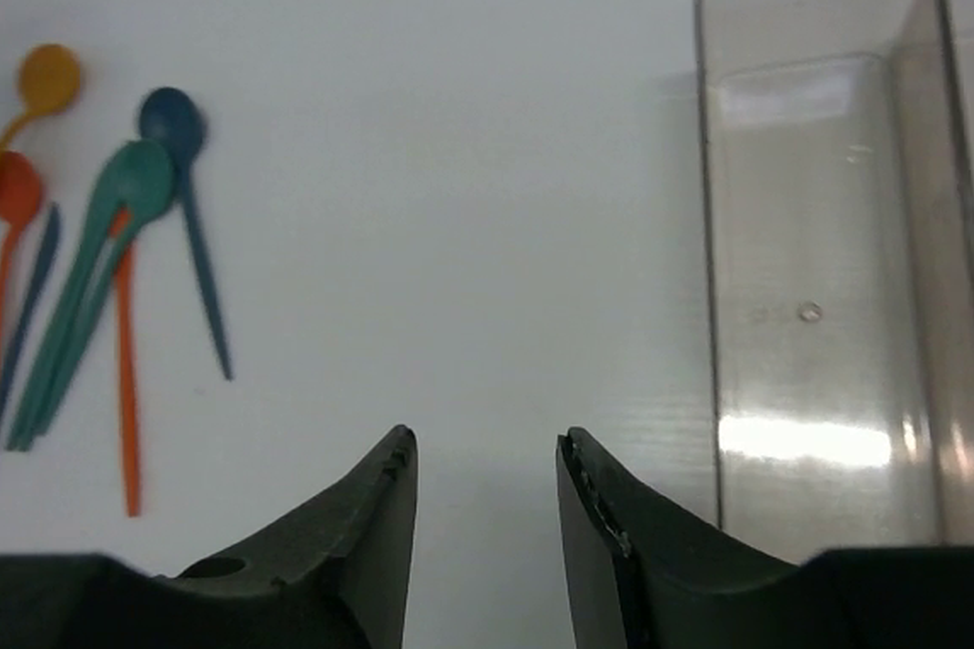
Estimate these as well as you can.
How far left or right of the fingertips is the teal spoon located at (x=138, y=170), in centimetres? Tell me briefly.
Maybe 20 cm left.
distance from camera to the teal spoon located at (x=138, y=170), in centimetres? Tell me briefly.
About 37 cm from the camera.
Identify whether the orange spoon located at (x=14, y=180) is left or right of the gripper in the image. Tell me briefly.
left
For the next grasp on the yellow-orange spoon located at (x=51, y=73), shift left or shift right? Tell me briefly.
Left, I think.
Along the tool's pointing axis, how far past the tip is the orange spoon located at (x=14, y=180), in centimetres? Tell me briefly.
About 26 cm.
